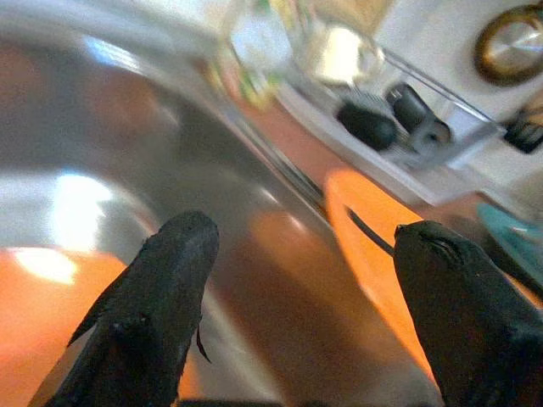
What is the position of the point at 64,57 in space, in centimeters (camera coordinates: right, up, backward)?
(-16.4, 11.6, -26.0)

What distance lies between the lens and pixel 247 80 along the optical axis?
361mm

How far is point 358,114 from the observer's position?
40.3 centimetres

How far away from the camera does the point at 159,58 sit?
34.5 centimetres

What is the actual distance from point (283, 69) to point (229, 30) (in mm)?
68

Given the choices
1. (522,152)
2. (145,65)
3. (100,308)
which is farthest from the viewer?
(522,152)

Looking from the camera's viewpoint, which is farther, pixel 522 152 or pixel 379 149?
pixel 522 152

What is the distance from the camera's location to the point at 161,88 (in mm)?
309

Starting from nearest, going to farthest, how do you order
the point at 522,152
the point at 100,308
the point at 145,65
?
the point at 100,308 → the point at 145,65 → the point at 522,152

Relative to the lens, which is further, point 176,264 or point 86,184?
point 86,184

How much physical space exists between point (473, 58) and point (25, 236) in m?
0.833

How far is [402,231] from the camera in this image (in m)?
0.099

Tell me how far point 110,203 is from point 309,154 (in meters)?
0.213

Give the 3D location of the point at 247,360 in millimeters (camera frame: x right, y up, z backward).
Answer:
(-25, -134, -295)

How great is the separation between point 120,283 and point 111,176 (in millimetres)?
314

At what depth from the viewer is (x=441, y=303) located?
0.076m

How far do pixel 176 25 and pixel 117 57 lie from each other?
12.7 cm

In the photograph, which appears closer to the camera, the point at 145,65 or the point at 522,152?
the point at 145,65

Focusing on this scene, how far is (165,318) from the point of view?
0.211 ft

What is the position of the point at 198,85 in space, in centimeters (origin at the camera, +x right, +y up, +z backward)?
(-7.9, 12.2, -34.0)

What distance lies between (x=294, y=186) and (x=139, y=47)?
217mm

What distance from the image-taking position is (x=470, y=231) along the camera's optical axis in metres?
0.382

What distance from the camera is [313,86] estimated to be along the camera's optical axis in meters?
0.481
